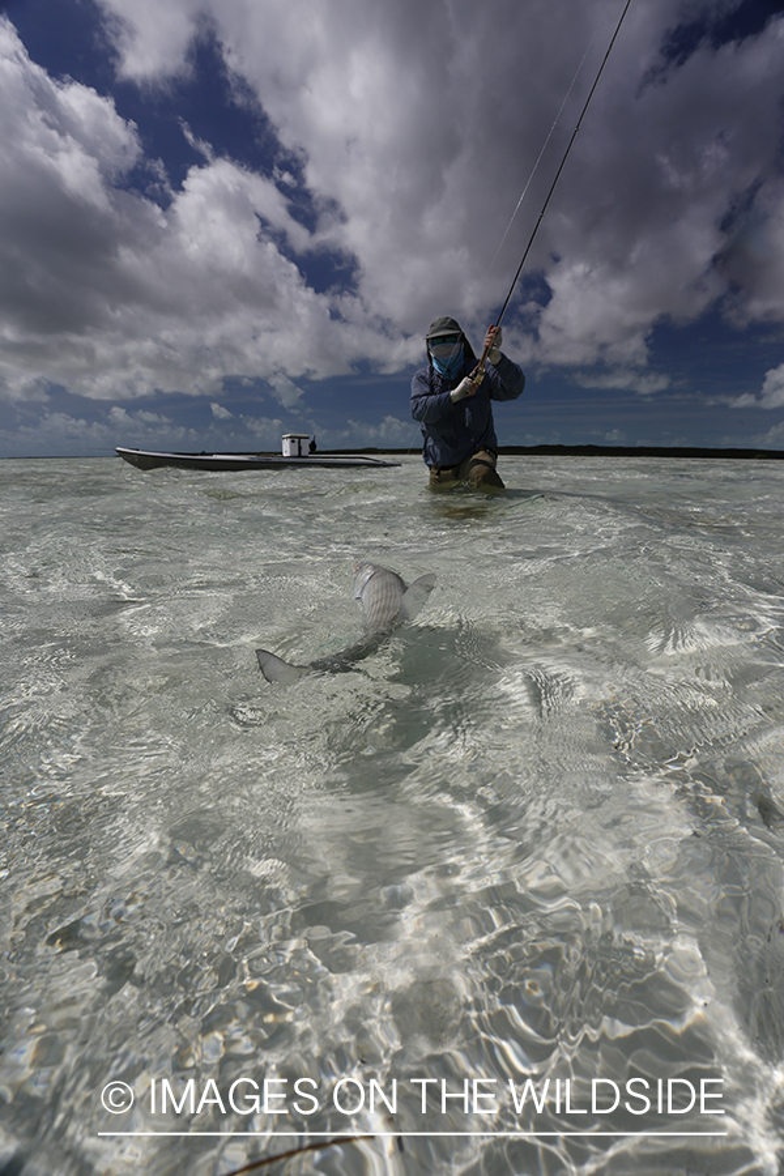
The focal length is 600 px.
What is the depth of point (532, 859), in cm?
128.2
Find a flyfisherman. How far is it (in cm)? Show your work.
Location: (461, 407)
Opposite edges: (459, 324), (461, 481)
Size in the image = √((461 - 459)² + (481 - 324)²) = 157 px
True size ≈ 125.0 cm
Depth = focal length · true size / size in the image = 600 · 125.0 / 157 = 477.7 cm
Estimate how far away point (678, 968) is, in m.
1.148
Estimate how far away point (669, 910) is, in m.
1.209
